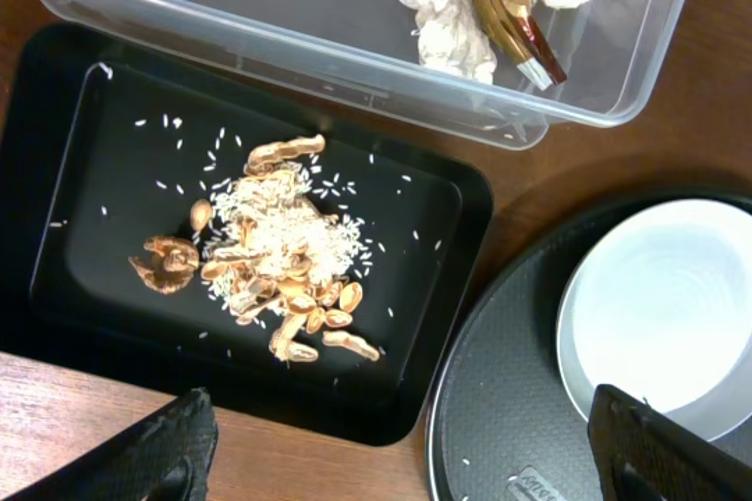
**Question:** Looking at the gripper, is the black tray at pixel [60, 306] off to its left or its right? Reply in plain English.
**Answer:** Looks like left.

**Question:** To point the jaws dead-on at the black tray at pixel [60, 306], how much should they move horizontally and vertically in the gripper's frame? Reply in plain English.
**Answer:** The gripper should go 22.4 cm to the left and 8.8 cm down.

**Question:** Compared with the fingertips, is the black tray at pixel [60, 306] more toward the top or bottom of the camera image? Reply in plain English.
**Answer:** The black tray at pixel [60, 306] is closer to the top edge than the fingertips.

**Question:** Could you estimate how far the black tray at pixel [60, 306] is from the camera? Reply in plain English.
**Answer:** I'd say 29.1 cm.

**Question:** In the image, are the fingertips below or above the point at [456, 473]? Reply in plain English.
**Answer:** The fingertips appear above the point at [456, 473] in the image.

